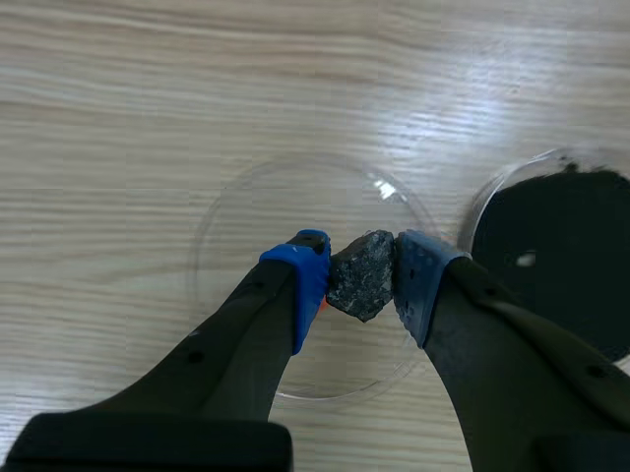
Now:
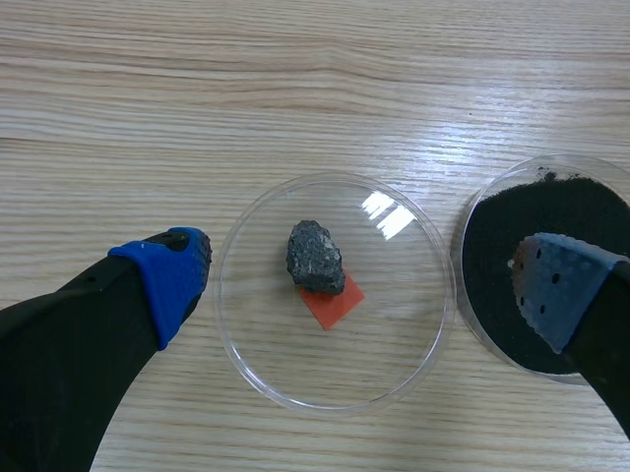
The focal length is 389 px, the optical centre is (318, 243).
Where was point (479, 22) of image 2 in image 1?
out of view
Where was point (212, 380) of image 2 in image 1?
hidden
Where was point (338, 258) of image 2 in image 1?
moved
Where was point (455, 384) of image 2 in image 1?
hidden
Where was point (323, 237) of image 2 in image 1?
moved
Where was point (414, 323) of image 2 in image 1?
hidden
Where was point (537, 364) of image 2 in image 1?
hidden
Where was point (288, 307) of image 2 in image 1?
hidden
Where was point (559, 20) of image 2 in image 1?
out of view
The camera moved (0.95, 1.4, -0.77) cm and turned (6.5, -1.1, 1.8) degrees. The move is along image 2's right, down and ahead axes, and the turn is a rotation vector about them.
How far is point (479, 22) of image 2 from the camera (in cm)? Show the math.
In image 1: out of view, so can't triangulate
Estimated depth ≈ 17.9 cm
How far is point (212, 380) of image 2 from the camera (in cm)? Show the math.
In image 1: hidden, so can't triangulate
Estimated depth ≈ 15.2 cm
